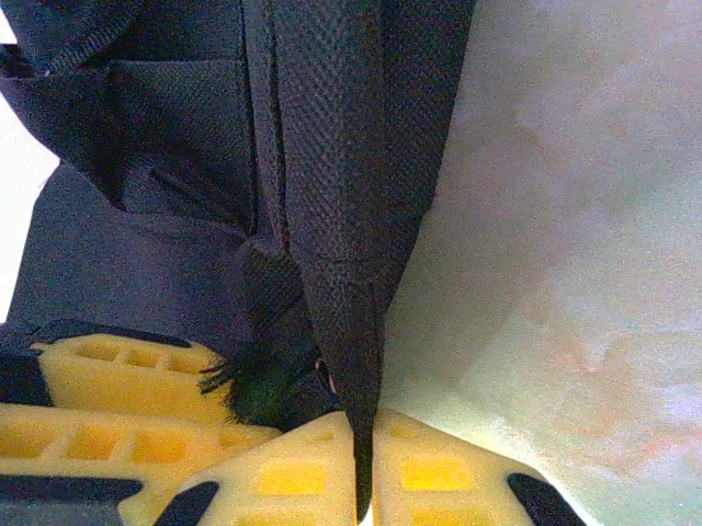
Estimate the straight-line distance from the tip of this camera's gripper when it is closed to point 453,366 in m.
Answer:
0.028

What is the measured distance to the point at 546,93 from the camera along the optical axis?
0.082m

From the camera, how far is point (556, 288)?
84mm

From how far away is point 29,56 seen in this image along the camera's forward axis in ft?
0.437

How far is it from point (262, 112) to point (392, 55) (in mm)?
28

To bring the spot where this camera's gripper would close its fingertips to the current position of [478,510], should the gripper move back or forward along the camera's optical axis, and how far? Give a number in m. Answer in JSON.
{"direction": "back", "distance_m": 0.035}

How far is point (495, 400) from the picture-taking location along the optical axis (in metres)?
0.097

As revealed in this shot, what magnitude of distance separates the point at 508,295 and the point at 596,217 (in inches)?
0.93

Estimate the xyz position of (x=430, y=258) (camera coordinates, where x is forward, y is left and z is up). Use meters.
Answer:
(0.107, -0.019, 0.001)

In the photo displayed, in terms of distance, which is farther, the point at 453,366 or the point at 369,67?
the point at 453,366

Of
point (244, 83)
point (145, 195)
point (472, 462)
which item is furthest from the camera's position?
point (145, 195)

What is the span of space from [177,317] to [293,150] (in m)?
0.112

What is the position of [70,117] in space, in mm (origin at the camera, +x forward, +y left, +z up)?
(120, 81, 42)

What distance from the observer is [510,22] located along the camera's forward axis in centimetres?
8.6

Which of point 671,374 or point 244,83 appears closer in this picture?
point 671,374

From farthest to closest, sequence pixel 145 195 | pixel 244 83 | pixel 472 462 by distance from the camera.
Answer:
pixel 145 195, pixel 244 83, pixel 472 462

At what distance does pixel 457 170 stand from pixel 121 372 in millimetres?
97

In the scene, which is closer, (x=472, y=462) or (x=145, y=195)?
(x=472, y=462)

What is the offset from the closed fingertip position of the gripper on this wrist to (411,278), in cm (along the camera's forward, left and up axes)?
(1.9, -1.3, 3.3)

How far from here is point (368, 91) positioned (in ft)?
0.234

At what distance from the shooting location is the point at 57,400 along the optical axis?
0.105 meters

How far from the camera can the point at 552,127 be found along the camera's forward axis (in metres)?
0.082

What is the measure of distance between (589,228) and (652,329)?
0.020 meters

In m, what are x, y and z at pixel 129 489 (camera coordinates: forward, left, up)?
(0.075, 0.040, -0.040)

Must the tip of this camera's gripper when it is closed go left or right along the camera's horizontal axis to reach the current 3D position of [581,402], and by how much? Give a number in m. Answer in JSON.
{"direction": "right", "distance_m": 0.043}

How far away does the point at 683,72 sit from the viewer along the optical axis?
0.066m

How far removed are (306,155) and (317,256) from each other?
18 mm
